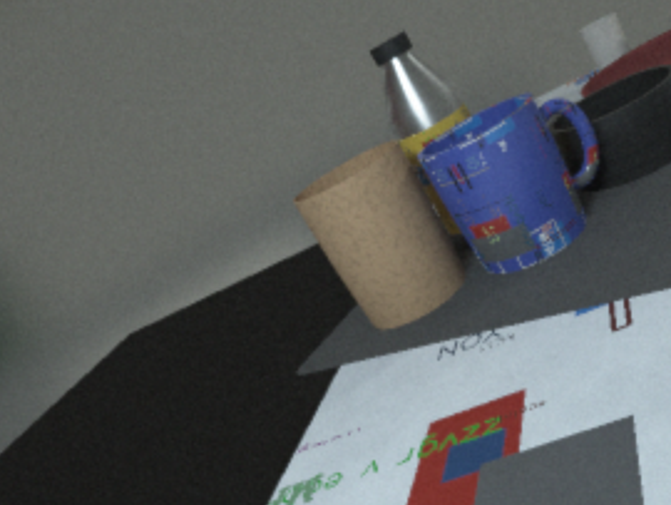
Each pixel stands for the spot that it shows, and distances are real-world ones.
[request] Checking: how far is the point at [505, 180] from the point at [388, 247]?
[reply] 8.7 cm.
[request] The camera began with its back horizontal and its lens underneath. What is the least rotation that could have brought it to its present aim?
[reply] 78 degrees.
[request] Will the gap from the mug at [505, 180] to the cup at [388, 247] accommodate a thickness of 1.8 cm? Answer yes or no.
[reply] No.
